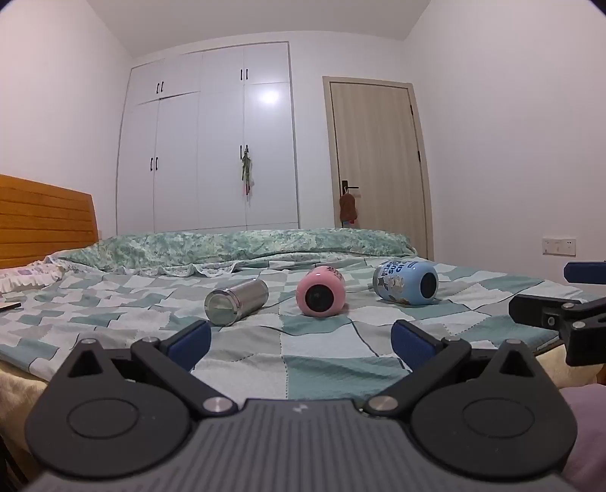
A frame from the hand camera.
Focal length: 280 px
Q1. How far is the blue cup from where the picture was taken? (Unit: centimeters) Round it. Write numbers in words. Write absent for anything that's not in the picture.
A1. forty-seven centimetres

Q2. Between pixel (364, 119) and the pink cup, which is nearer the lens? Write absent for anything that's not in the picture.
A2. the pink cup

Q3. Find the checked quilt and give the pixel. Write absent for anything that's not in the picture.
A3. (322, 363)

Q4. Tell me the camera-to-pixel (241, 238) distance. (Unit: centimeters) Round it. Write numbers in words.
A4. one hundred twenty-five centimetres

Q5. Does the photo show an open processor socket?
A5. nope

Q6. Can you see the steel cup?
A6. yep

